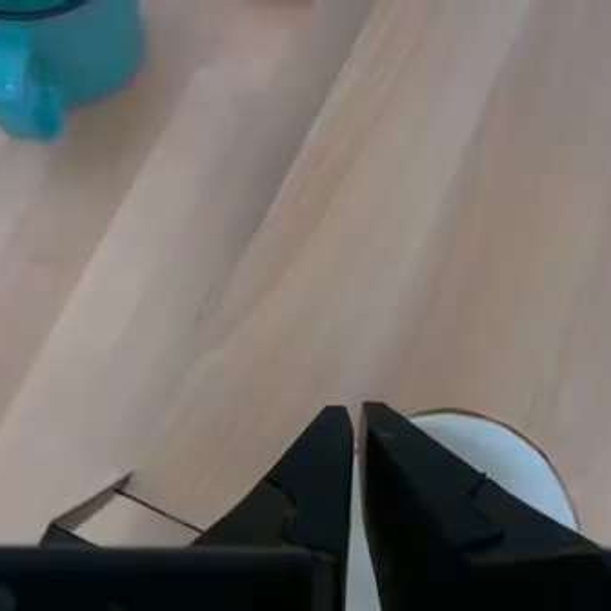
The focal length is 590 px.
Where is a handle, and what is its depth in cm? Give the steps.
Position in the image: (20, 91)
Edge pixels: (22, 39), (22, 137)
Span in the image = 137 - 39 = 98 px
Physical span: about 5.1 cm
Distance = focal length * physical span / span in the image = 590 * 5.1 / 98 = 30.7 cm
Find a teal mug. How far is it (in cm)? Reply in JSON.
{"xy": [60, 46], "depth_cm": 30.0}
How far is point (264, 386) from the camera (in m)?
0.317
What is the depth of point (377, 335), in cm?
33.0
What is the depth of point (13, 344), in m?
0.346
